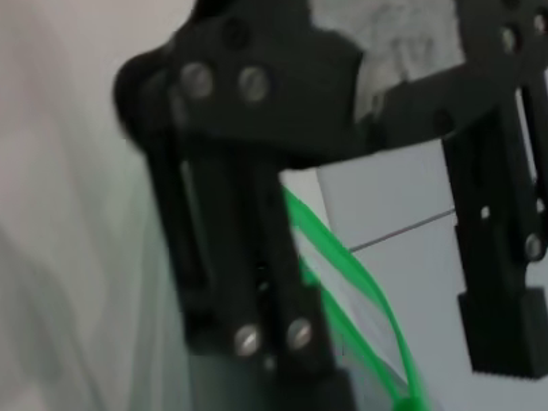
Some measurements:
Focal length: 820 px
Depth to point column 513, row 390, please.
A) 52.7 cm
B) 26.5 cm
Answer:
A)
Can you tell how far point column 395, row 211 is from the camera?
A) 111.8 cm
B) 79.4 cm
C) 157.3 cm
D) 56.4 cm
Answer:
D)
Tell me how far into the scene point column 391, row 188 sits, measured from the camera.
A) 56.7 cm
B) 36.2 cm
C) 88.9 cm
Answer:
A)
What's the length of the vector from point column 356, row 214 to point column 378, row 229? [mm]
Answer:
19 mm
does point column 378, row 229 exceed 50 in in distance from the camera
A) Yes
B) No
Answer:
B)
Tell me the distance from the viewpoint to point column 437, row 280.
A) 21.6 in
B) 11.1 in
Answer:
A)
